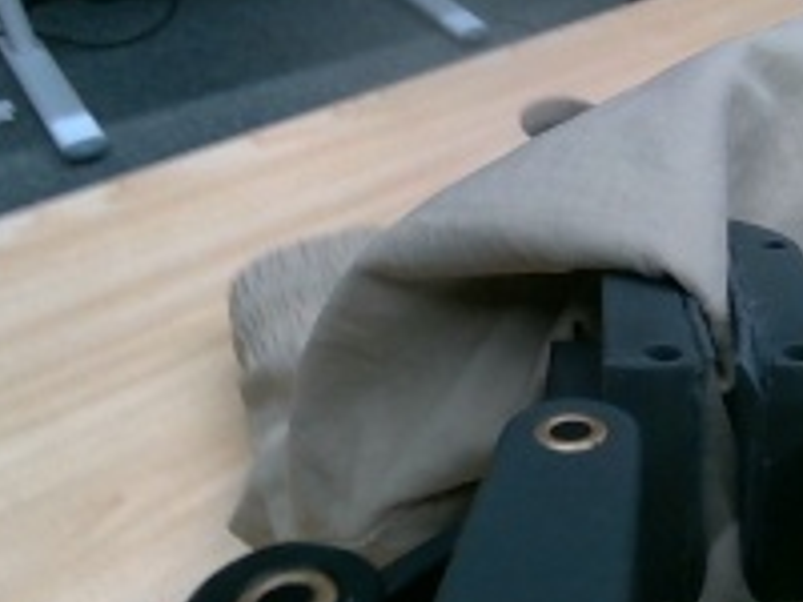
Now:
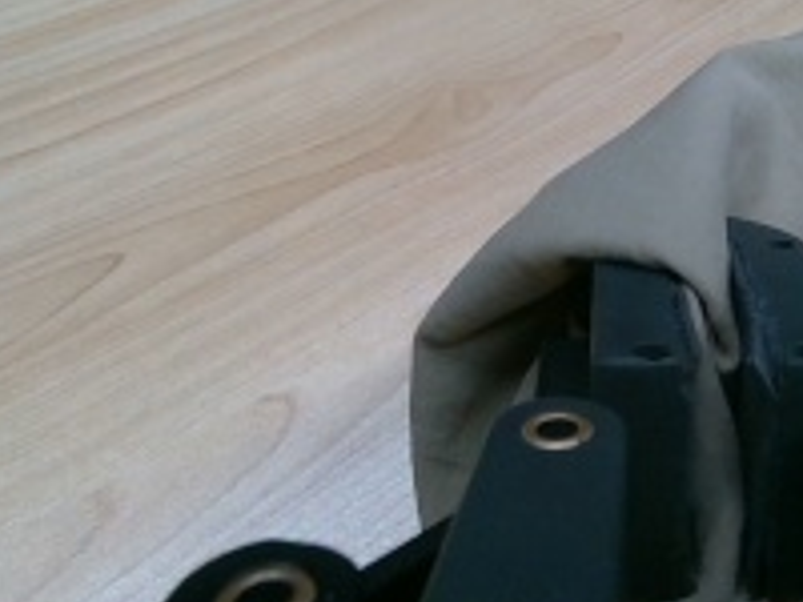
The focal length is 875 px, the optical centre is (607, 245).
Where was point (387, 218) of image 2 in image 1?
hidden
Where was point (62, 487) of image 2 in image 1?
out of view
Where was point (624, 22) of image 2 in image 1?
hidden
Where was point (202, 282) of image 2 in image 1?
[184, 515]
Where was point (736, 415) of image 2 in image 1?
on the gripper
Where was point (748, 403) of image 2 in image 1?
on the gripper
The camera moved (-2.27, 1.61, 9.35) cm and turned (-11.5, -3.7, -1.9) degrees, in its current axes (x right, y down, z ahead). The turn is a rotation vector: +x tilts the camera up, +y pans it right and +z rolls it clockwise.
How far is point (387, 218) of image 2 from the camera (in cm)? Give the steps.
Match in image 1: hidden, so can't triangulate
Depth ≈ 23.9 cm
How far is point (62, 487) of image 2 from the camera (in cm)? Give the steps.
Match in image 1: out of view, so can't triangulate
Depth ≈ 19.0 cm
